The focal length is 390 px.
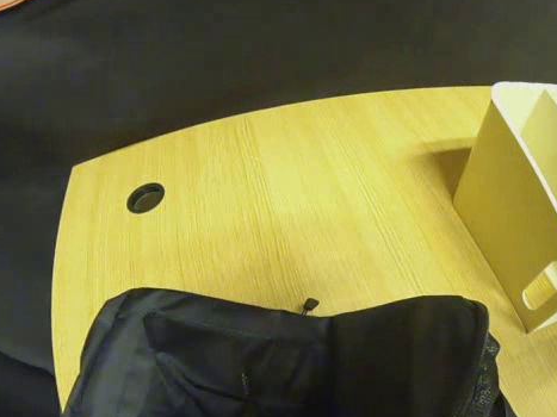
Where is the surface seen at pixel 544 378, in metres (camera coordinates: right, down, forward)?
(0.275, 0.201, 0.292)

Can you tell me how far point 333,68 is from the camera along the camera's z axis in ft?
1.946

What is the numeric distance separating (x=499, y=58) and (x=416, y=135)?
26.1cm

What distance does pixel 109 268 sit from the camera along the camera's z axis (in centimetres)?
48.0

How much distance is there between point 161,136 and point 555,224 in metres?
0.616

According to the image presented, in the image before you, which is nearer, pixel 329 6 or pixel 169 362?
pixel 169 362

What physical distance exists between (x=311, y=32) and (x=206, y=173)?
27.6 cm

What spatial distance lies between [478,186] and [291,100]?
1.221 ft

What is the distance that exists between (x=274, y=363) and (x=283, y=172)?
12.58 inches

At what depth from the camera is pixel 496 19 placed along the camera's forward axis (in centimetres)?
50.3

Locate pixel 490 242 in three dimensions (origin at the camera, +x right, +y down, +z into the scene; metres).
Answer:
(0.246, 0.039, 0.395)

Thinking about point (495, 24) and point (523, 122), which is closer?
point (523, 122)

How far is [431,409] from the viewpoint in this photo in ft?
0.351

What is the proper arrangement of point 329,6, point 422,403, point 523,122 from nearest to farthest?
point 422,403, point 523,122, point 329,6

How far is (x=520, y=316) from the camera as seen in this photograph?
1.134 ft

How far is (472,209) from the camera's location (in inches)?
16.78

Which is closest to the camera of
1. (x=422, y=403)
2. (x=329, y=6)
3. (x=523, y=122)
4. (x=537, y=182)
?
(x=422, y=403)

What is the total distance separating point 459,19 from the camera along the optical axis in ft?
1.663

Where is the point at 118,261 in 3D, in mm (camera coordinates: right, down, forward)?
(-221, 66, 485)

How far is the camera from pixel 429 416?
0.104 metres

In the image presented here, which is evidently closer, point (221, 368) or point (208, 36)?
point (221, 368)

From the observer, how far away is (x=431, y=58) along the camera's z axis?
59.2 cm

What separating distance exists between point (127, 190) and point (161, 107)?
15.3cm
